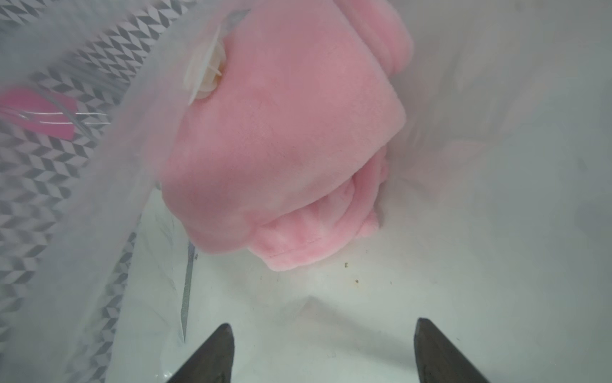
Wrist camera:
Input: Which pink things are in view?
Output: a bundle of soft plush fabric and a smaller pink item at the left
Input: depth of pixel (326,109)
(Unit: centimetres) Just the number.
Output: 14
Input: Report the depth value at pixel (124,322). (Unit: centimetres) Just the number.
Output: 51
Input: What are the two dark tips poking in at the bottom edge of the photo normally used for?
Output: gripping and picking things up
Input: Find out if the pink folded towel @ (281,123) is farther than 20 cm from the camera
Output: No
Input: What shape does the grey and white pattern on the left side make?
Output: zigzag chevrons
